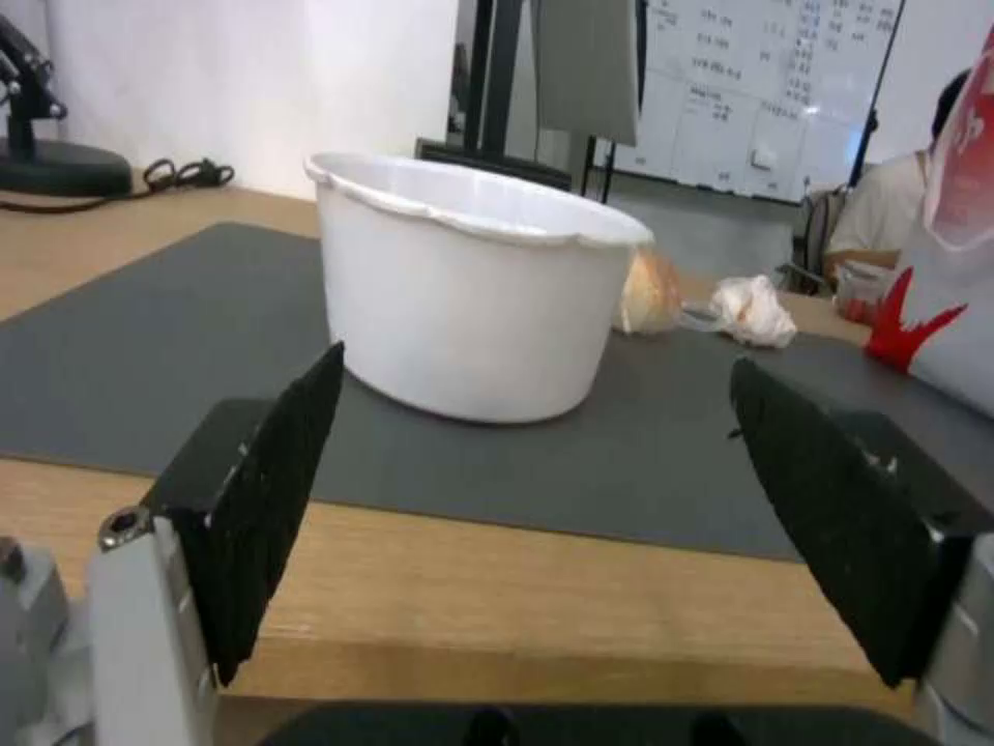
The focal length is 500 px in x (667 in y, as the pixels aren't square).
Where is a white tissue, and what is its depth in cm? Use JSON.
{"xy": [754, 317], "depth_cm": 51.2}
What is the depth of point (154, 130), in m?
0.693
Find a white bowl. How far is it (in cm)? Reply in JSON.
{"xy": [474, 283], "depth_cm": 24.6}
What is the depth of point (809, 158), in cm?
294.9
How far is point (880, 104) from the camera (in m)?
2.880
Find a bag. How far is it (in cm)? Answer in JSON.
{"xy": [933, 333], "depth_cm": 51.2}
